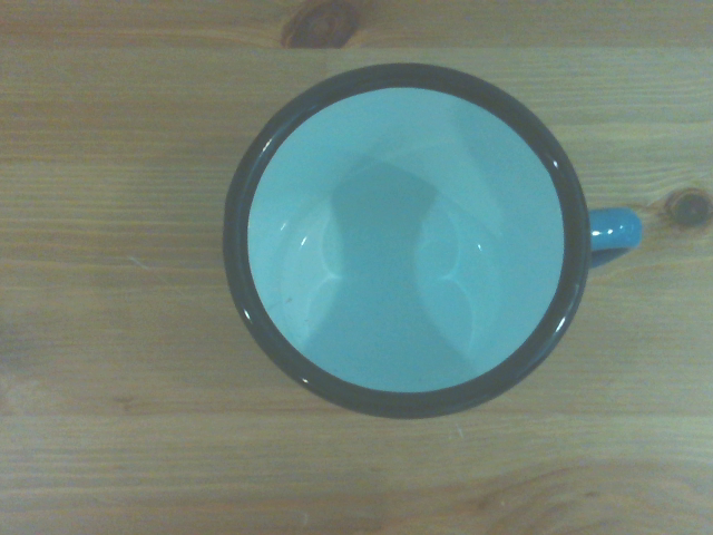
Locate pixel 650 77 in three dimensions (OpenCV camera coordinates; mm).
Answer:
(112, -75, 257)

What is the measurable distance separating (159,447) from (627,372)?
165 mm

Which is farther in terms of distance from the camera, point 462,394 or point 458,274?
point 458,274

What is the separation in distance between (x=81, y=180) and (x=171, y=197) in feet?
0.111

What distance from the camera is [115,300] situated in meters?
0.243

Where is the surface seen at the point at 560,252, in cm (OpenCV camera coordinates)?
(5.1, -0.6, 16.8)

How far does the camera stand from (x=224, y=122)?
0.837ft

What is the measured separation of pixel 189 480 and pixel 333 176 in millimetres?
116

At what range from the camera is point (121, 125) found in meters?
0.255

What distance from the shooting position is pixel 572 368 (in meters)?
0.238

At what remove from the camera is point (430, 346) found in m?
0.237

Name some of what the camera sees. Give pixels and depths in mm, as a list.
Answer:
- mug (406,240): 244 mm
- desk (111,467): 233 mm

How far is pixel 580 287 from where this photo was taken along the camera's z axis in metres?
0.163

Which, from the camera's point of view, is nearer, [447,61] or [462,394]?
[462,394]

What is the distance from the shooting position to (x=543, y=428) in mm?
235

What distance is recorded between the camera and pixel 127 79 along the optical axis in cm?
25.9

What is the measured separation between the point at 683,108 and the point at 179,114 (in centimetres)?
18.9

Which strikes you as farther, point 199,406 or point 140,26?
point 140,26
